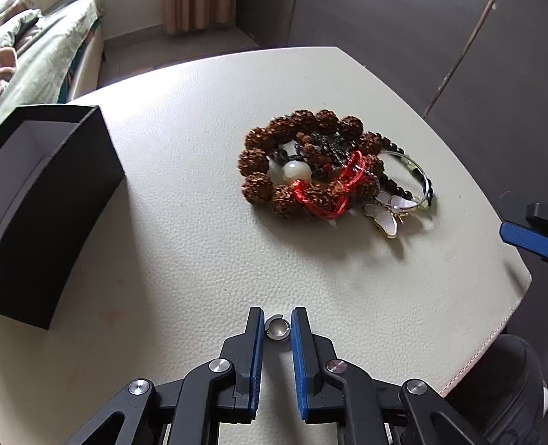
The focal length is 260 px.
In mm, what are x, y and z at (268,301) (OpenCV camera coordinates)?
(-3, 40, 128)

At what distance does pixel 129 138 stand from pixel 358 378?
21.0 centimetres

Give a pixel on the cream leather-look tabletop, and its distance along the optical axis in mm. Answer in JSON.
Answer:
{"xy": [196, 189], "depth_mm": 157}

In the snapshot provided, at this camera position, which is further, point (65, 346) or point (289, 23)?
point (289, 23)

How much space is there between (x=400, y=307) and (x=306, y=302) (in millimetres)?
56

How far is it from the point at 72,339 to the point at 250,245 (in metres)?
0.116

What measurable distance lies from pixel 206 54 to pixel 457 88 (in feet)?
3.780

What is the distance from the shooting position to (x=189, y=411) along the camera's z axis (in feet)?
0.164

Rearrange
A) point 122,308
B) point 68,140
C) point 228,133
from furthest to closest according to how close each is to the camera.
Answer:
1. point 228,133
2. point 122,308
3. point 68,140

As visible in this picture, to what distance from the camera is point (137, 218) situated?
14.3 centimetres

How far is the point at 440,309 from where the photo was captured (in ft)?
0.436

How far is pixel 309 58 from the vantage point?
0.868ft

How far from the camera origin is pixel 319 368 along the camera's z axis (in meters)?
0.072

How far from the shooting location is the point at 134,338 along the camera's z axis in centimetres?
10.8

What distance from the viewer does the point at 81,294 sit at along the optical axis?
0.114 meters

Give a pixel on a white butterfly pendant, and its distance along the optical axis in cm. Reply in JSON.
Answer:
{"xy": [387, 214], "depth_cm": 15.9}

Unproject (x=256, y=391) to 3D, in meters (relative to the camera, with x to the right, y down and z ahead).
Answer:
(-0.005, 0.050, 0.067)

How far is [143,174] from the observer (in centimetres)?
15.9

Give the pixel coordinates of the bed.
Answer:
[39,48]

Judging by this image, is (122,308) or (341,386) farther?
(122,308)
